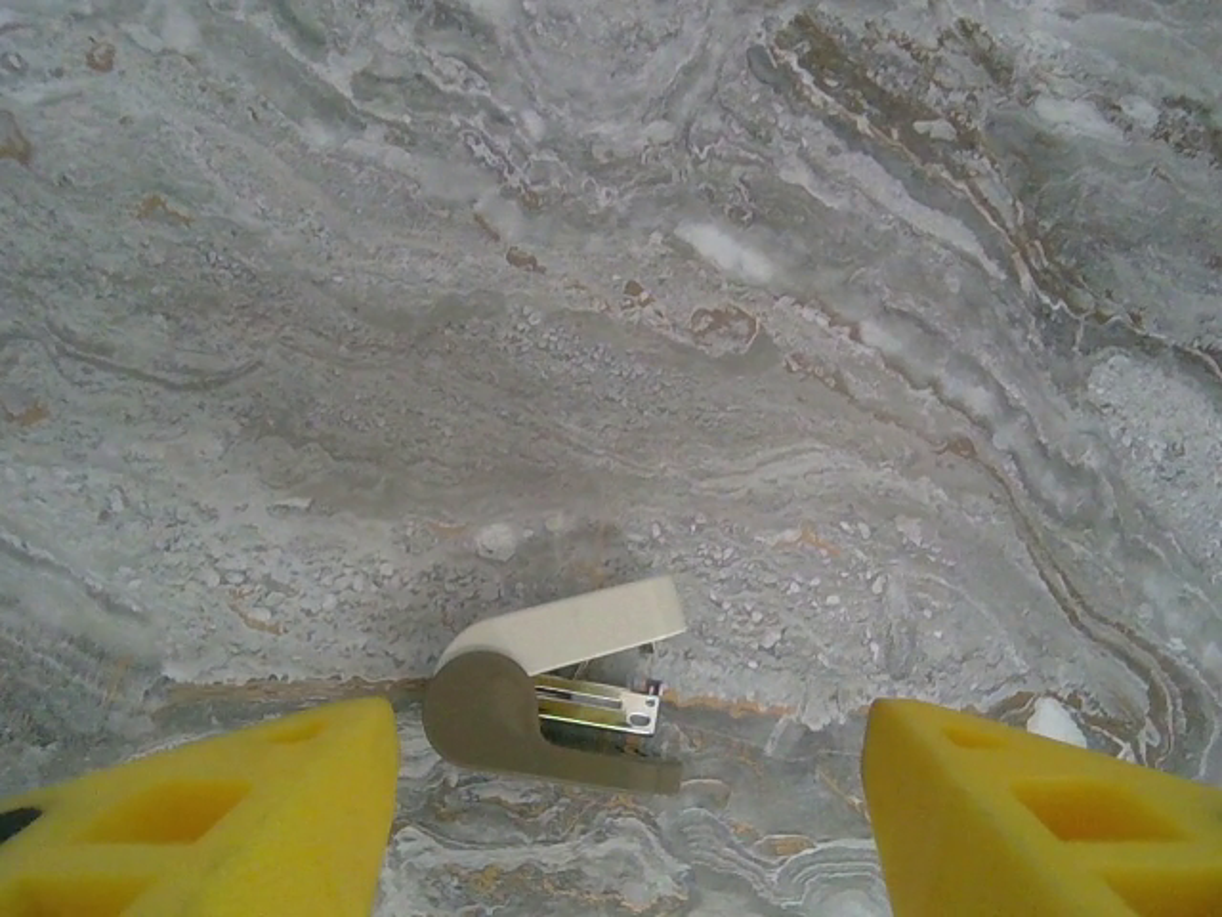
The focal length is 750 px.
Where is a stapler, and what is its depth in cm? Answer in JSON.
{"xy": [493, 696], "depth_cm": 17.0}
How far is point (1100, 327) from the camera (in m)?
0.262
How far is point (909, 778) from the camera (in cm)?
7.9
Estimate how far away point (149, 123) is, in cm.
20.4
